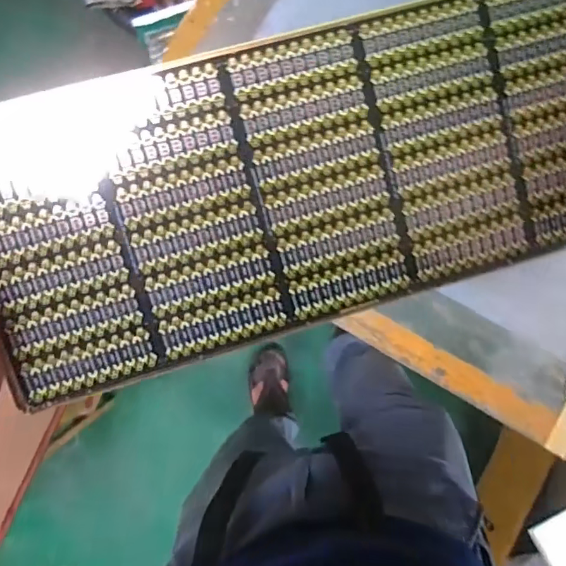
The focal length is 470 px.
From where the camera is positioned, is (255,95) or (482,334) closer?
(255,95)

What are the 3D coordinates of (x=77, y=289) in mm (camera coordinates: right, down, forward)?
(-174, -1, 420)

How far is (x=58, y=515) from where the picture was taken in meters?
1.373

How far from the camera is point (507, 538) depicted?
42.34 inches

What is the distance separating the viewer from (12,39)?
151.9cm

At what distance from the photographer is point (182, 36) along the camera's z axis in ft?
1.503

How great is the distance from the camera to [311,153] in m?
0.402

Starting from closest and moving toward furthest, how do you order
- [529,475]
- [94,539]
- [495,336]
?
1. [495,336]
2. [529,475]
3. [94,539]

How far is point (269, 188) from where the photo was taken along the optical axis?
0.408m

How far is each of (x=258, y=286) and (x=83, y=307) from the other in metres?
0.151

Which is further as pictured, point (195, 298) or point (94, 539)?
point (94, 539)

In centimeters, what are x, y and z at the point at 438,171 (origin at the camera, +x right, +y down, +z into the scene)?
(14.2, -10.5, 41.8)

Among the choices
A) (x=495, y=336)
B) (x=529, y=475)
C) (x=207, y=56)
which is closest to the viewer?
(x=207, y=56)

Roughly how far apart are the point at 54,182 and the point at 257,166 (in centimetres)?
16.8

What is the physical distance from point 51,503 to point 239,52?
1.355 metres

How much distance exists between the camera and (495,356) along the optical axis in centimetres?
47.4

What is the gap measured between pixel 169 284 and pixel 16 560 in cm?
122.3

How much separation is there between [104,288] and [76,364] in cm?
7.2

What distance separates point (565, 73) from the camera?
0.396 m

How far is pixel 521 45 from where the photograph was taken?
1.269ft

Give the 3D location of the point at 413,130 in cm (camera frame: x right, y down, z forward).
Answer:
(11.8, -14.0, 40.5)

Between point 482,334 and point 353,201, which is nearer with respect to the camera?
point 353,201

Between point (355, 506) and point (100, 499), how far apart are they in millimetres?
1046
